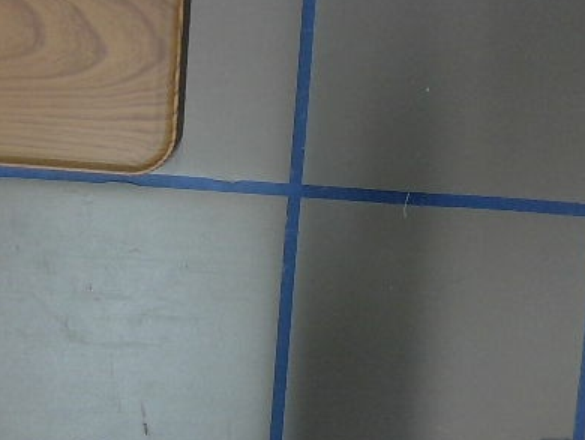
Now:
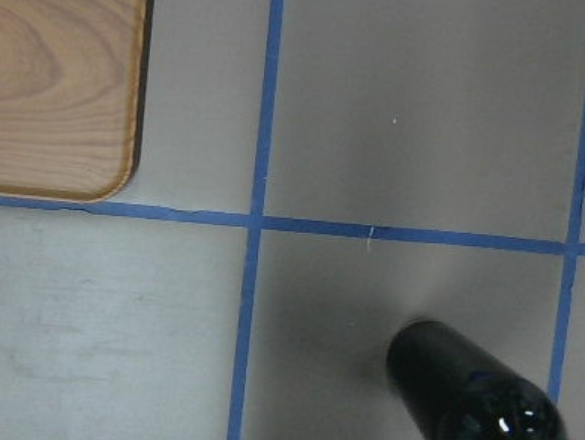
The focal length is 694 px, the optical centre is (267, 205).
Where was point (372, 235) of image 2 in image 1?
[408, 201]
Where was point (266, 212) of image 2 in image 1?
[305, 181]
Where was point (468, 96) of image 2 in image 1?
[500, 63]
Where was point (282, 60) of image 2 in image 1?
[318, 33]
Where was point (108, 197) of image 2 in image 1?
[153, 169]
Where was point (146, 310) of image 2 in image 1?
[192, 277]
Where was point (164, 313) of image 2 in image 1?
[209, 280]
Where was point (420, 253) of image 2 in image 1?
[456, 217]
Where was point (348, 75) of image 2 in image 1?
[382, 46]
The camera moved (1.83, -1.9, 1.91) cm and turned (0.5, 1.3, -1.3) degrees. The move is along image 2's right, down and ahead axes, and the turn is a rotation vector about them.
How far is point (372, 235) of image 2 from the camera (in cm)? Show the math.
Same point in image 1: (408, 201)
Lens distortion: small
Corrected for the turn = (408, 201) rotated by (-0.5, -1.3, 1.3) degrees = (392, 210)
Disparity in y = 210 - 235 = -25 px
Pixels from centre = 210 - 205 = 5 px
Depth = (focal length · move down - pixels from centre · move ahead) / disparity = (694 · (-1.9) - 5 · 1.91) / (-25) = (-1318.6 - 9.55) / (-25) = -1328.15 / (-25) = 53.1 cm
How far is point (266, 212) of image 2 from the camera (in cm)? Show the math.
Same point in image 1: (305, 181)
Lens distortion: small
Corrected for the turn = (305, 181) rotated by (-0.5, -1.3, 1.3) degrees = (290, 188)
Disparity in x = 290 - 266 = 24 px
Pixels from centre = 290 - 267 = 23 px
Depth = (focal length · move right - pixels from centre · move ahead) / disparity = (694 · 1.83 - 23 · 1.91) / 24 = (1270.02 - 43.93) / 24 = 1226.09 / 24 = 51.1 cm
